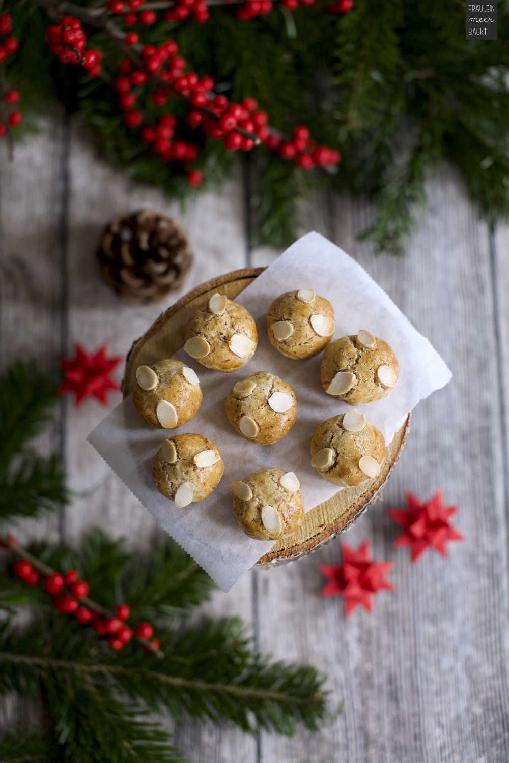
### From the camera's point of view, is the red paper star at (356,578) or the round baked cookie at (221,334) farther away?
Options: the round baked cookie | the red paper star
the red paper star

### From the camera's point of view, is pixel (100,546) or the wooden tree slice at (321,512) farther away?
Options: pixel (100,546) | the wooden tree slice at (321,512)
pixel (100,546)

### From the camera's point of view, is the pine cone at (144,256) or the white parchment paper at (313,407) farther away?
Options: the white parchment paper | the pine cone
the pine cone

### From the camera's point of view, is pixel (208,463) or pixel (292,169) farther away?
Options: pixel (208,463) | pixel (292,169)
pixel (292,169)

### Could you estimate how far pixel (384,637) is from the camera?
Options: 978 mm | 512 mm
512 mm

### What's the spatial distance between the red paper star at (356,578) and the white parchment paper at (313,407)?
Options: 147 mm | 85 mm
147 mm

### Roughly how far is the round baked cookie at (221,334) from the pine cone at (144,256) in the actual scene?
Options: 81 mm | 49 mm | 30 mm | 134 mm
134 mm

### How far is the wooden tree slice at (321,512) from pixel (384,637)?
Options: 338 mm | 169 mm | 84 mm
169 mm

